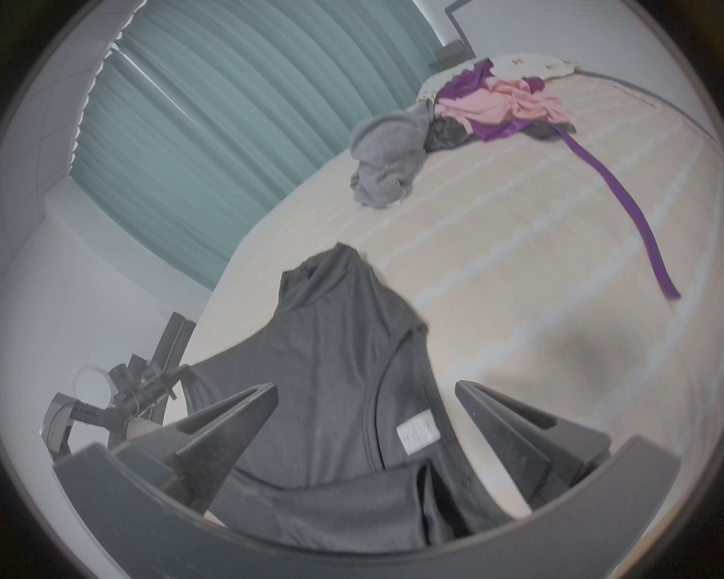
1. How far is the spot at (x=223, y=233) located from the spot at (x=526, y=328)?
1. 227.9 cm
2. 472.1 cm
1
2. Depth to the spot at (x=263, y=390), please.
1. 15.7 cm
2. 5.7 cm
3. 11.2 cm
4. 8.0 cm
4
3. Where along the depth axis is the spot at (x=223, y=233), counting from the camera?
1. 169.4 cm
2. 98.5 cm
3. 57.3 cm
1
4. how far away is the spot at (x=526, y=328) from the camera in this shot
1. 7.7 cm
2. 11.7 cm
2
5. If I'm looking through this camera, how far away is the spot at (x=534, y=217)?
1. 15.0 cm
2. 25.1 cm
1
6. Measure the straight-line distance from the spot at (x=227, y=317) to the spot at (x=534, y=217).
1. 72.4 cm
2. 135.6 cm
1
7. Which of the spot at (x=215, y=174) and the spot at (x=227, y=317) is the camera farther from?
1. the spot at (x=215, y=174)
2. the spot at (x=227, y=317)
1
